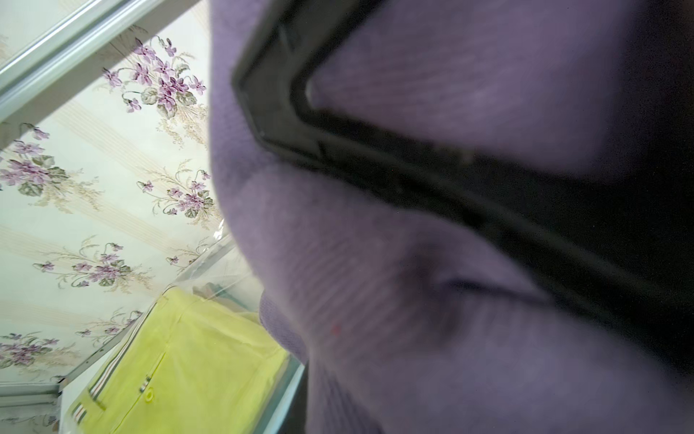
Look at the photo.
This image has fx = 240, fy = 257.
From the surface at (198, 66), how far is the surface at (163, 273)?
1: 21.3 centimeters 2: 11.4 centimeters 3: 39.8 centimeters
3
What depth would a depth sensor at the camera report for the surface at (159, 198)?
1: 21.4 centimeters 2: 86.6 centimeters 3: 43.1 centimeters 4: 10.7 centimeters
3
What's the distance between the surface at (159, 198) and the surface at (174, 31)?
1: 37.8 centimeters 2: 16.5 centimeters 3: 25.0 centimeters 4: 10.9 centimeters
3
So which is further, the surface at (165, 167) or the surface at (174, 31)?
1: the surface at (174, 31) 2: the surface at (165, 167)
2
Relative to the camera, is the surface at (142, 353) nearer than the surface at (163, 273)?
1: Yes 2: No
1
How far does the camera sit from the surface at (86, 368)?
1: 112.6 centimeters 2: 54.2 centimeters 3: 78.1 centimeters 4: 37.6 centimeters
2
